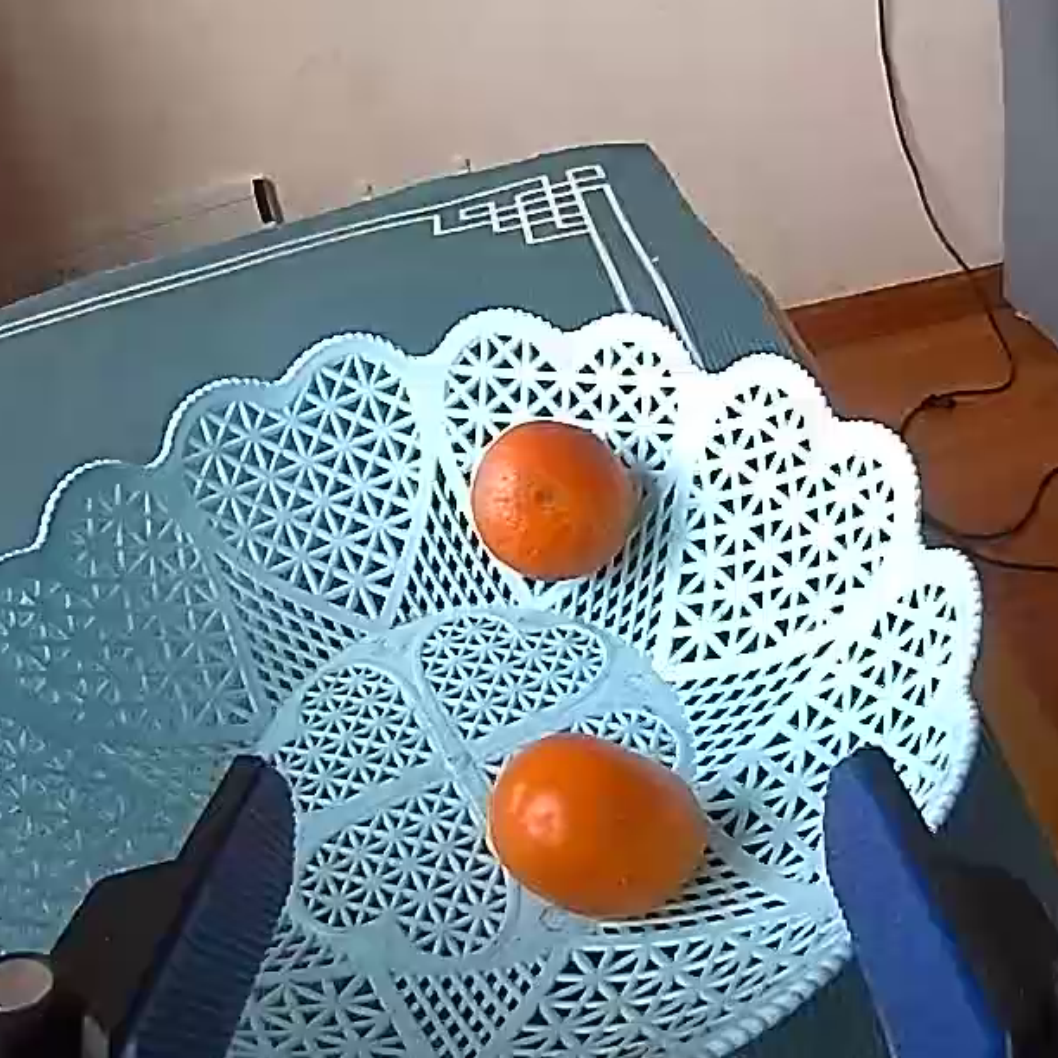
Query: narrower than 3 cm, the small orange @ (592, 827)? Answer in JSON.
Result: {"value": false}
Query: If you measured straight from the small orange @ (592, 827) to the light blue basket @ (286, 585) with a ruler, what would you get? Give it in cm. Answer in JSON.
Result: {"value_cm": 12.4}
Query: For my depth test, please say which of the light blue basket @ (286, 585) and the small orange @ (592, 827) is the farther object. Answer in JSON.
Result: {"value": "light blue basket"}
